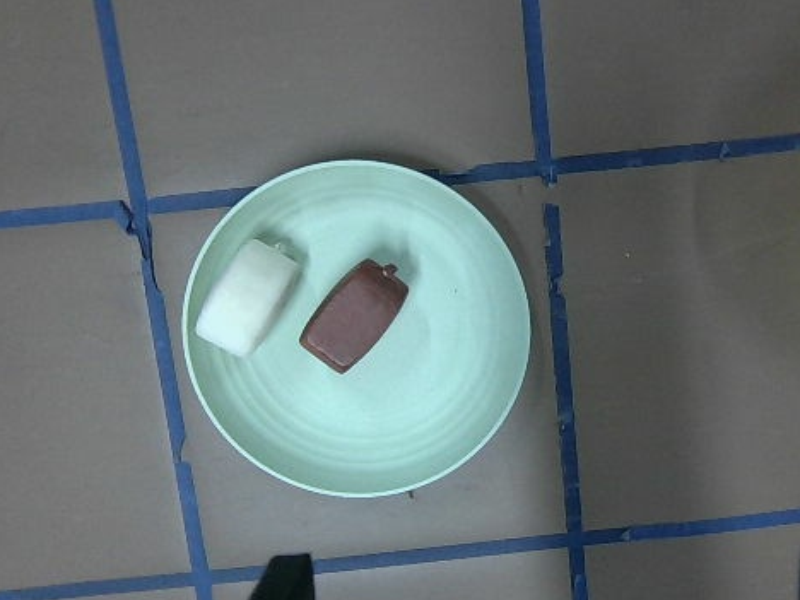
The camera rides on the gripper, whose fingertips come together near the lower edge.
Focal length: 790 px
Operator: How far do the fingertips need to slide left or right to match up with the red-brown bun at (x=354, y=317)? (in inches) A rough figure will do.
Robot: Left: 4 inches.
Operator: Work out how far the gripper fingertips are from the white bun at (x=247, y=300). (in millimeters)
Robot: ~319 millimeters.
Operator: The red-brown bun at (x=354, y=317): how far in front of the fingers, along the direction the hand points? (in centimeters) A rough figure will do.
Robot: ~28 centimeters.
